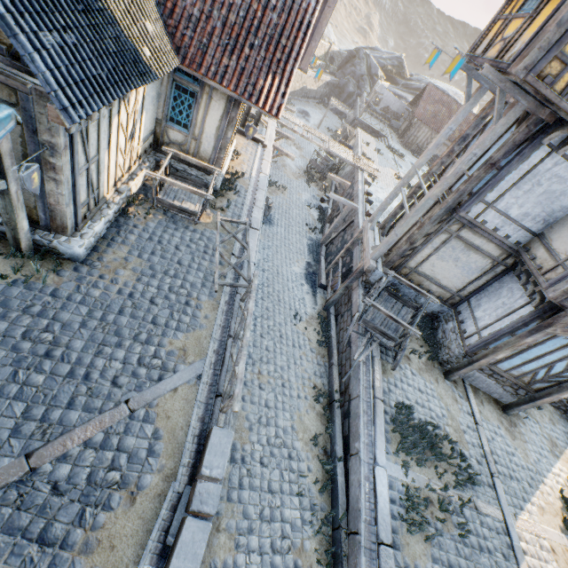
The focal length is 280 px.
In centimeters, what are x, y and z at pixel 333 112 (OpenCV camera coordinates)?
(746, -2602, 4303)

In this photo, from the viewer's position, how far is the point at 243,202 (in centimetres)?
1109

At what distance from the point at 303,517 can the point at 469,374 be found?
7.46m

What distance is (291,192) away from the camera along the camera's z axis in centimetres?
2075

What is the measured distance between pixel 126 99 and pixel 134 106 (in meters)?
0.53

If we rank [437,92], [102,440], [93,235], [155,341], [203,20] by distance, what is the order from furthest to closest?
1. [437,92]
2. [203,20]
3. [93,235]
4. [155,341]
5. [102,440]

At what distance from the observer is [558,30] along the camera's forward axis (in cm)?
551

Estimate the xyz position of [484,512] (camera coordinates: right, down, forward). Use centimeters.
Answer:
(506, 578, 718)

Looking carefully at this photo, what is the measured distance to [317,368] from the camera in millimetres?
9953

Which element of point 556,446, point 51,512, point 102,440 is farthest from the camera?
point 556,446

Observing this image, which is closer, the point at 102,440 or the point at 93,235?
the point at 102,440

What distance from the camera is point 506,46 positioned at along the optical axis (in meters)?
6.77

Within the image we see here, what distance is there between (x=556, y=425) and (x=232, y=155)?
56.6ft

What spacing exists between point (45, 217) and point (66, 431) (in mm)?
4274

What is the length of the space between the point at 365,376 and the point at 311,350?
267 cm

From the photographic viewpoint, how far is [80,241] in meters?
6.44

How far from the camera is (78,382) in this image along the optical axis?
16.8 ft

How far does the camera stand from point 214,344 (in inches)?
264

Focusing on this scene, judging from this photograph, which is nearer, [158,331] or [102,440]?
[102,440]

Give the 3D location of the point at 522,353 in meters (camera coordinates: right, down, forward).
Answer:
(7.51, 2.20, 8.95)

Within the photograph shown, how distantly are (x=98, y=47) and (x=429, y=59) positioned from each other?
9.14 meters

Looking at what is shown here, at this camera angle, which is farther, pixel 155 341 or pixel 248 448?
pixel 248 448

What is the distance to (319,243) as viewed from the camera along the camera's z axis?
1802cm
